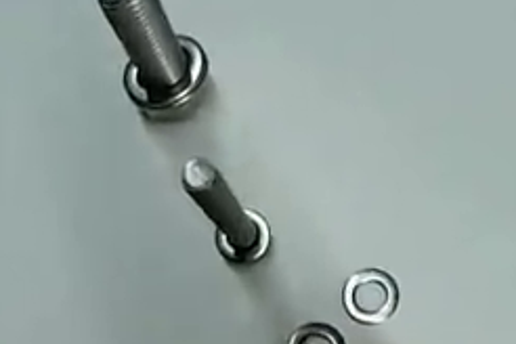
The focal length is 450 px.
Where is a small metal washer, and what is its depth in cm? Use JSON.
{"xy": [370, 275], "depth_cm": 15.1}
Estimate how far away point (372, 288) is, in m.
0.15
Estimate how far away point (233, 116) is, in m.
0.18
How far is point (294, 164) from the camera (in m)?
0.17
